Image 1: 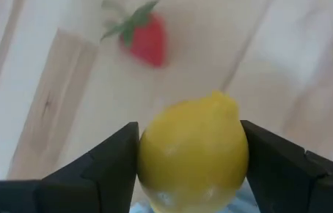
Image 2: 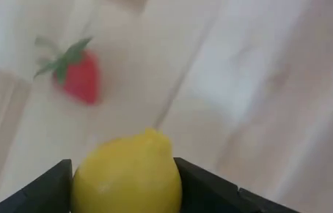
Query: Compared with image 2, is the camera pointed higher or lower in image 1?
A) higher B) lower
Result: B
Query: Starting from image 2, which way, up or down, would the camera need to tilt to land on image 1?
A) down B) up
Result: A
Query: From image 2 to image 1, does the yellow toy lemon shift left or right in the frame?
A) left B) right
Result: B
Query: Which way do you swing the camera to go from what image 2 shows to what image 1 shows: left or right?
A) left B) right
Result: A
